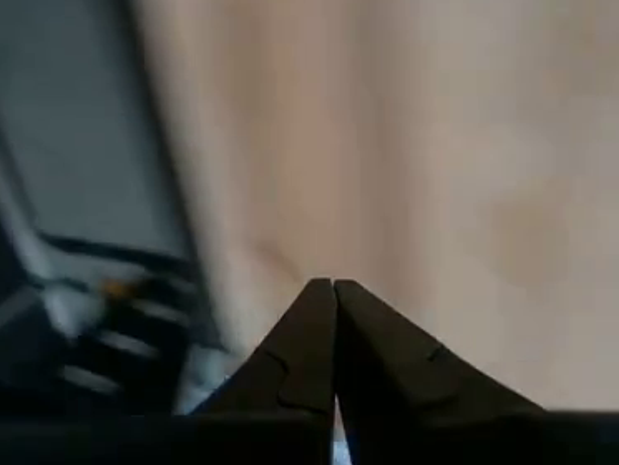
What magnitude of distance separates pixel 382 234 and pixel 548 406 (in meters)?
0.094

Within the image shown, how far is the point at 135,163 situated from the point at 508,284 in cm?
16.3

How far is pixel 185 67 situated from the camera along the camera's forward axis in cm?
20.0

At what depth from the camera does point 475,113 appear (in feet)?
0.541

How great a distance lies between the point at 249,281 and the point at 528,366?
0.121m

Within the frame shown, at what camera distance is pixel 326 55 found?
0.175 metres

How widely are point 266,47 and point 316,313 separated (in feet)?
0.401

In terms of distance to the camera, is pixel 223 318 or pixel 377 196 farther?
pixel 223 318

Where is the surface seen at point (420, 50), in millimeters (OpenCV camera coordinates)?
(33, -55, 161)

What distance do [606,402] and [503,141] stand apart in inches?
4.28

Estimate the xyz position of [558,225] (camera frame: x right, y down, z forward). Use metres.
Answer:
(0.078, -0.003, 0.173)

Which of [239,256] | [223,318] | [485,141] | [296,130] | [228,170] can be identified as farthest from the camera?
[223,318]

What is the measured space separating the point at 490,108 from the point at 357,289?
9.0 cm

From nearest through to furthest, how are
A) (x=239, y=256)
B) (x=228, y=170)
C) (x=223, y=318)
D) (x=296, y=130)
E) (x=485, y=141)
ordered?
(x=485, y=141) → (x=296, y=130) → (x=228, y=170) → (x=239, y=256) → (x=223, y=318)

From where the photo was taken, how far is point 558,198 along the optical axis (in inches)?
6.63

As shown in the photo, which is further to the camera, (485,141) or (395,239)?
(395,239)

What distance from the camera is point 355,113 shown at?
18.1 centimetres

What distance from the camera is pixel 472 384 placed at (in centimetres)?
6.6

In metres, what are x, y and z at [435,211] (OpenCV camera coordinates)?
(0.044, -0.007, 0.189)

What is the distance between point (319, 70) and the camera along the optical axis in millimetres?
178

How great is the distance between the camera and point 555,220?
6.80 inches

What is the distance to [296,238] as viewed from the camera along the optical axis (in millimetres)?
223

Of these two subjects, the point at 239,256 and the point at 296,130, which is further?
the point at 239,256
